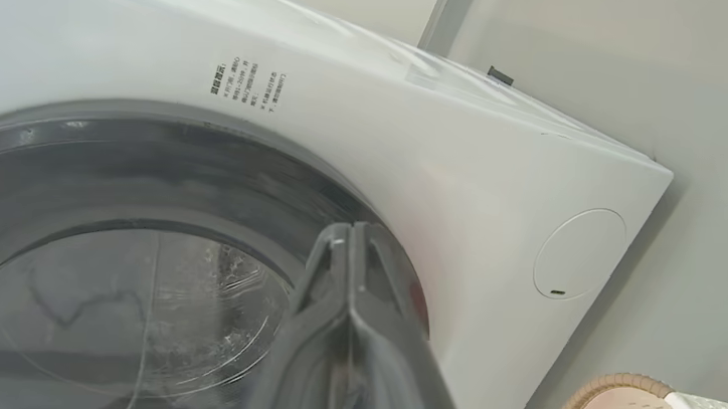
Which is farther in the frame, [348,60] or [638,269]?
[638,269]

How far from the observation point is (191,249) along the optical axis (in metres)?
0.411

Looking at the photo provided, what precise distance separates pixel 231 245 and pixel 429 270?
190mm

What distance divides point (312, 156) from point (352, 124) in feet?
0.146

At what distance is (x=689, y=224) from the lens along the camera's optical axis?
0.525 meters

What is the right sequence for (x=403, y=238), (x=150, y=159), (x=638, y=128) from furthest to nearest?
(x=638, y=128) → (x=403, y=238) → (x=150, y=159)

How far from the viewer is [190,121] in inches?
12.85

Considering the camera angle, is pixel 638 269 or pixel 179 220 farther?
pixel 638 269

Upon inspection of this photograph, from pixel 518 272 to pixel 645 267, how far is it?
0.555 feet

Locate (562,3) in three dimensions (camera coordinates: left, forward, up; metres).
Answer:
(-0.325, 0.821, 0.330)

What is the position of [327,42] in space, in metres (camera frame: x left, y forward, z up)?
(0.028, 0.388, 0.125)

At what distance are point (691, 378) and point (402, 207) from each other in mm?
340

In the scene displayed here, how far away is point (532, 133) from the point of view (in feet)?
1.469

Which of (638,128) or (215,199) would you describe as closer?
(215,199)

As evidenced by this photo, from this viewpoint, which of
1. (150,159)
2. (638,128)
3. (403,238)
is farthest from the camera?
(638,128)

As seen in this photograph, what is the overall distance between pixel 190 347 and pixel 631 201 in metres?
0.476

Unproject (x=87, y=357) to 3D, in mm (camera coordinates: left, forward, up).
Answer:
(257, 455, -142)

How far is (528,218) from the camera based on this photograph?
48.5 cm

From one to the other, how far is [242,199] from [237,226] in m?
0.028

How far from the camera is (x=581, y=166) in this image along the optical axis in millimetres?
480

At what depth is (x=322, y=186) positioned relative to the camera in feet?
1.183

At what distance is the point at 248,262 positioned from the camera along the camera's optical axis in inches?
16.86

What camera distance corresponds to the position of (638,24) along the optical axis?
0.664 meters
